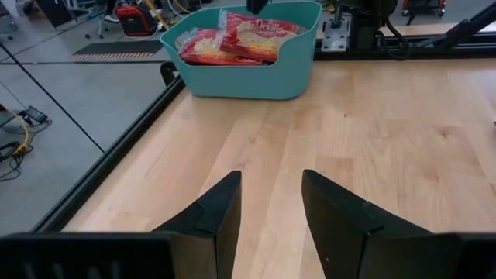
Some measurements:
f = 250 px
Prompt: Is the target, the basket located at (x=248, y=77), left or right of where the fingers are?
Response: Left

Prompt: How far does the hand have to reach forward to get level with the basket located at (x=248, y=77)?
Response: 0.339 m

